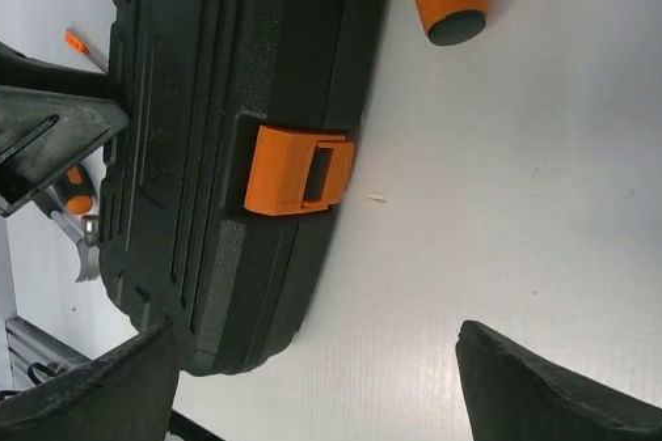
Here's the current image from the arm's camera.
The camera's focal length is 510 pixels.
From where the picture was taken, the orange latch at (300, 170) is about 22.3cm away.
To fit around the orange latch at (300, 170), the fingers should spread 3.6cm.
